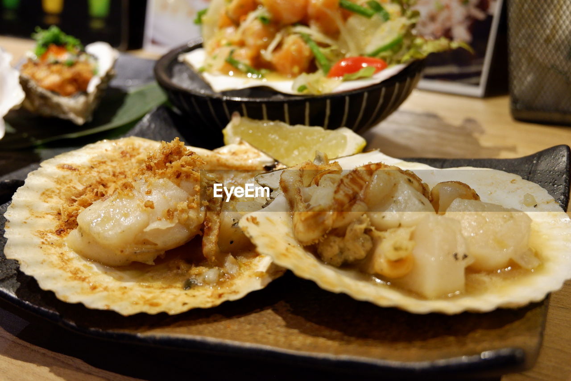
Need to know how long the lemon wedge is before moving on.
7.0 centimetres
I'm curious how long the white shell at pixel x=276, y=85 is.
12.1 centimetres
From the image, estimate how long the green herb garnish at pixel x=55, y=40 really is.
3.5 centimetres
